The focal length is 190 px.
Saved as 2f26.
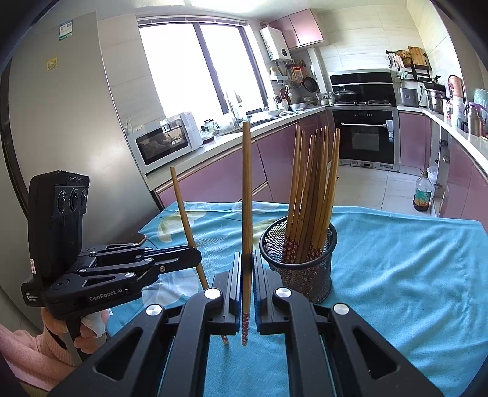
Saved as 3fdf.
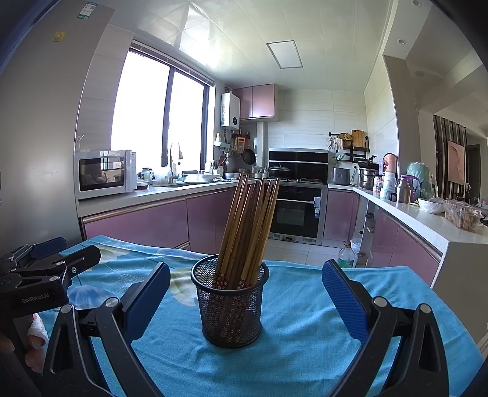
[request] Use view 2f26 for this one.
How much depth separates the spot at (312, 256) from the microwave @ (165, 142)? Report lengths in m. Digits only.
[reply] 0.723
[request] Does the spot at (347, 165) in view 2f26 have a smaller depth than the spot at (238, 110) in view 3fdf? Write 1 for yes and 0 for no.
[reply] 1
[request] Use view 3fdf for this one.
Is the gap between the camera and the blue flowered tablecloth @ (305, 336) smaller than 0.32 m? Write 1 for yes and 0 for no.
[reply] 1
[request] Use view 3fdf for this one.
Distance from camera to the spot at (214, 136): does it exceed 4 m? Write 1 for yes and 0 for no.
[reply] 0
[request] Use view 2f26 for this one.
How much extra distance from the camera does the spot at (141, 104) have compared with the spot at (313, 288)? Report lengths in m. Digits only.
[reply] 0.883
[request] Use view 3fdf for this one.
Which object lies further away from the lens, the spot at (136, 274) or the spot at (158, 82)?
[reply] spot at (158, 82)
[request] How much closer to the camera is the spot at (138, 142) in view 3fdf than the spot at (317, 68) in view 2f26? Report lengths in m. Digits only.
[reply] 0.494
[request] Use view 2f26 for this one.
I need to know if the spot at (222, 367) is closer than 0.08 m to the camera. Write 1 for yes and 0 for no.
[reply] 0
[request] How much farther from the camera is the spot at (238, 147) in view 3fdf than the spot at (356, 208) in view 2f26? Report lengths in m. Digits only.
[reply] 2.493
